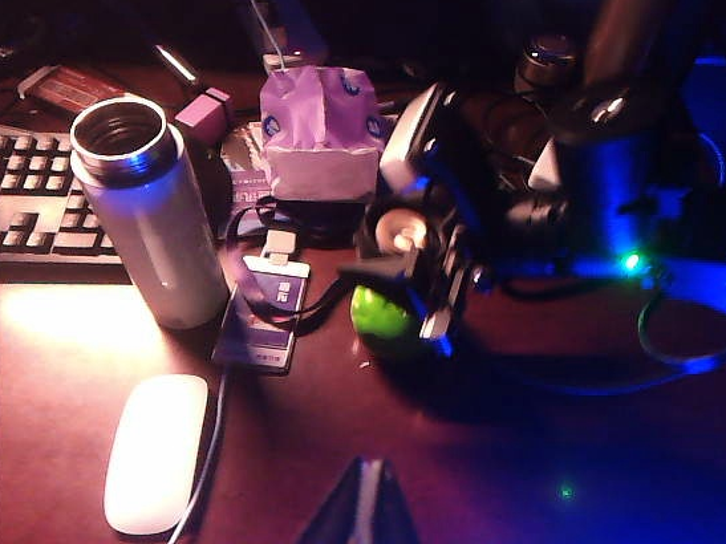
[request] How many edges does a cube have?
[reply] Twelve
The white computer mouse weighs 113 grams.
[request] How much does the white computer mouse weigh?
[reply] 113 grams
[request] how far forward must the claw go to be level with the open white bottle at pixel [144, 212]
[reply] About 28.0 centimeters.
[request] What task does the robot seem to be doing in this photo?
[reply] A robot arm seems to be handling a bright green object on a cluttered desk.
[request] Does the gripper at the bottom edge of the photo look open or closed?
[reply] It looks closed
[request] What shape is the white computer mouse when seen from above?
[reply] A rounded, elongated oval
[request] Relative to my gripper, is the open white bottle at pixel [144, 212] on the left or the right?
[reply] The open white bottle at pixel [144, 212]? left.
